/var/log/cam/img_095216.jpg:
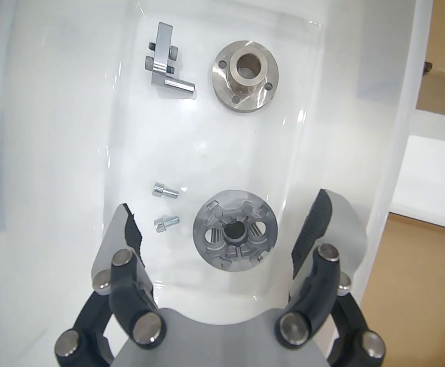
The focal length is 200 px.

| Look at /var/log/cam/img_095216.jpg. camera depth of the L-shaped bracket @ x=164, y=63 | 152 millimetres. |
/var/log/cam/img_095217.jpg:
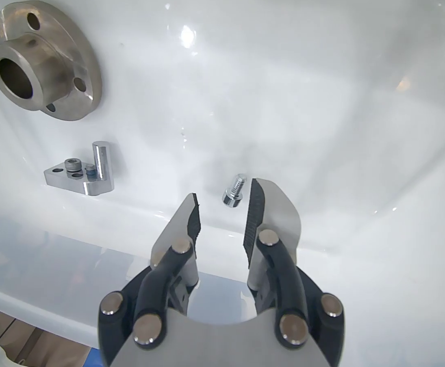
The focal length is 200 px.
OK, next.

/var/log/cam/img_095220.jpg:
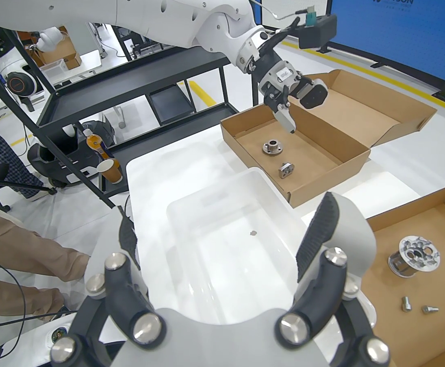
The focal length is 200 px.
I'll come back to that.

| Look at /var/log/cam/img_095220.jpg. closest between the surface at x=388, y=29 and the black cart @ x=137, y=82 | The black cart @ x=137, y=82. |
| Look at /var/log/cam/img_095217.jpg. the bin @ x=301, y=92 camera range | 89 millimetres. |
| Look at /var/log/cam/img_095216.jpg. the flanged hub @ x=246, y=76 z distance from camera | 162 millimetres. |
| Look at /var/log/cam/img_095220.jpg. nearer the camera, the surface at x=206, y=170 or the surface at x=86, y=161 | The surface at x=206, y=170. |
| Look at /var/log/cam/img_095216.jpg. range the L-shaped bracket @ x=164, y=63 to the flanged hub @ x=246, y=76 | 66 millimetres. |
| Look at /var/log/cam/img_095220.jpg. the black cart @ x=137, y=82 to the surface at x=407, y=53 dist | 1934 millimetres. |
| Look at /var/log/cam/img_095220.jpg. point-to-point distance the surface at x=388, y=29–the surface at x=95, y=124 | 2396 millimetres. |
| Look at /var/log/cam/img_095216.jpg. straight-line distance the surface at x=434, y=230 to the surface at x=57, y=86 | 399 millimetres. |
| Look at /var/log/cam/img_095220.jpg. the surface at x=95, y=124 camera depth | 1520 millimetres. |
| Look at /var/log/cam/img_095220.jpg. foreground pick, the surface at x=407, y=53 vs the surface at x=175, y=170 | The surface at x=175, y=170. |
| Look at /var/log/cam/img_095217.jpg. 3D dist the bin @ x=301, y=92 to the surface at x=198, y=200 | 108 millimetres. |
